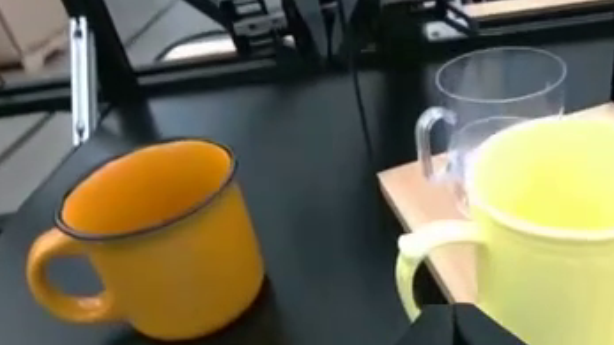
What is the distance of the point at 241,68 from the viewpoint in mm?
734

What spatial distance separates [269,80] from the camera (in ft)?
2.36

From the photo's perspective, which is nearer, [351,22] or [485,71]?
[485,71]

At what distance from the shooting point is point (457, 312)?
95 mm

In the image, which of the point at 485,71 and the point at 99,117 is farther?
the point at 99,117

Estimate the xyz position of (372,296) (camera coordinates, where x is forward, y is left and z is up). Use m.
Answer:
(0.368, -0.043, -0.081)

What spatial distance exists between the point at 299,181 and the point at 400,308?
0.609 ft

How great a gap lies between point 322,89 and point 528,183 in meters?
0.44

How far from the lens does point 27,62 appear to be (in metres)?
3.58

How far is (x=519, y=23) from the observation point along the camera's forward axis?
67.4cm

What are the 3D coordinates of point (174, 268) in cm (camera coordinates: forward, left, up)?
(34.1, 7.5, -5.6)

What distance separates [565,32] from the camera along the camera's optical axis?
650 millimetres

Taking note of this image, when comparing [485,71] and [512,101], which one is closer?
[512,101]

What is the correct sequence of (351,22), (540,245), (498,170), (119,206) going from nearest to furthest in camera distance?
(540,245), (498,170), (119,206), (351,22)

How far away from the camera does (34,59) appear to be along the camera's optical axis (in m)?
3.60

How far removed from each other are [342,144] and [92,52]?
341 millimetres

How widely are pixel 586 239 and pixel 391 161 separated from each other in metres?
0.33

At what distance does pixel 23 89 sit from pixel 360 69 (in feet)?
1.47

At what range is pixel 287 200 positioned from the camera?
488 mm

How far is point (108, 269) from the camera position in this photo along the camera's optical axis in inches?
13.50

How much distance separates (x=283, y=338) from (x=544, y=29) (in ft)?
1.63

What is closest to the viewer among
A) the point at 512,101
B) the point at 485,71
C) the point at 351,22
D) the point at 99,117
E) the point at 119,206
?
the point at 512,101

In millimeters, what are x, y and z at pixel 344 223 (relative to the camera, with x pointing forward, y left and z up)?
(442, -30, -40)
